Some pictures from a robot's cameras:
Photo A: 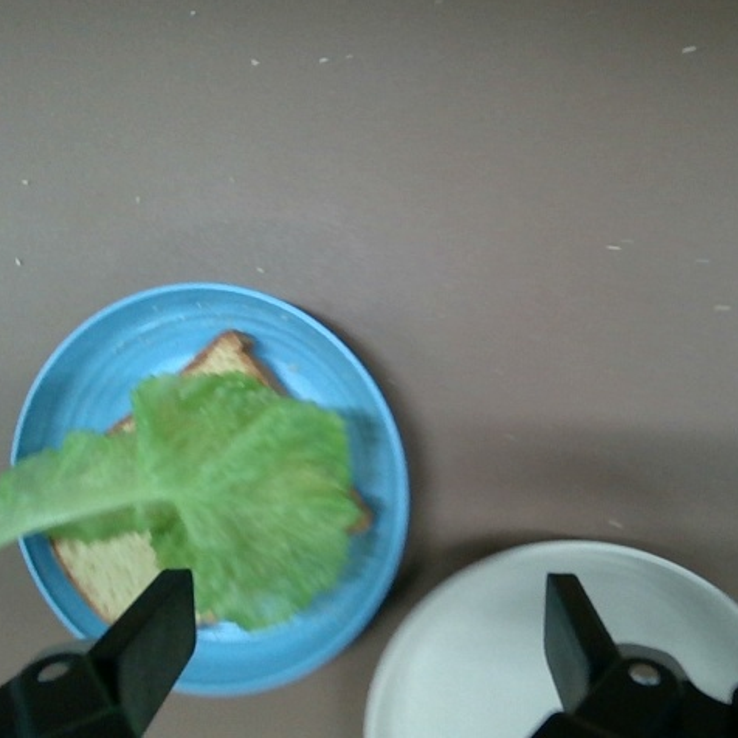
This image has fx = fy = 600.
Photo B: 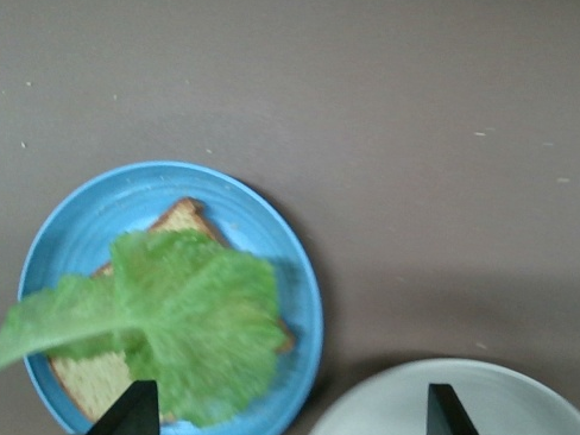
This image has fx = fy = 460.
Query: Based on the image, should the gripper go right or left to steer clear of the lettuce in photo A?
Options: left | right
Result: right
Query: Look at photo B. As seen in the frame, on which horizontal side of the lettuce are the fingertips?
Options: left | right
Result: right
